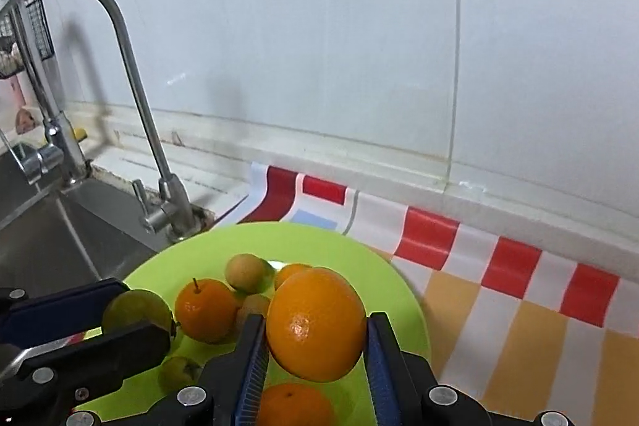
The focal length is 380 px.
Query: is the dimpled orange near (x=316, y=323) over 0.08 m wide
Return a boolean.
Result: False
Query: Range to the dimpled orange near (x=316, y=323) in m?
Result: Approx. 0.107 m
Query: Let me know the depth of the steel sink near (x=20, y=242). Measure in m.
Result: Approx. 0.388 m
Query: How long would a straight line from the dimpled orange near (x=316, y=323) to the steel sink near (x=20, y=242) be in m?
Result: Approx. 0.477 m
